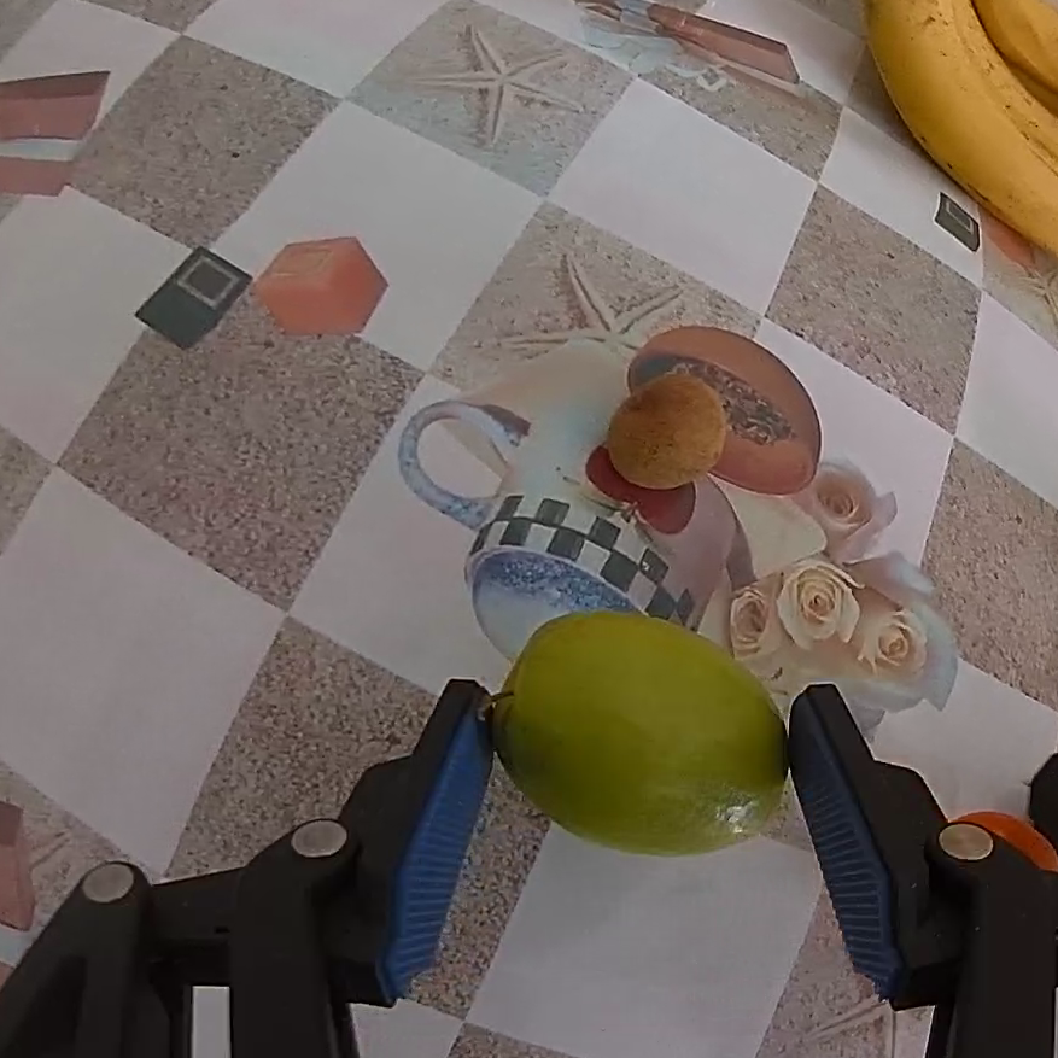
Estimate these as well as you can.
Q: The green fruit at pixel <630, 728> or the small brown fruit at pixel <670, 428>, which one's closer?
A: the green fruit
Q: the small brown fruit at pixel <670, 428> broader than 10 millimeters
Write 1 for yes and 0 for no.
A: 1
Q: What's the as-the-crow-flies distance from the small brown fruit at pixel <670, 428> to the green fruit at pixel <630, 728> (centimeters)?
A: 6.9 centimeters
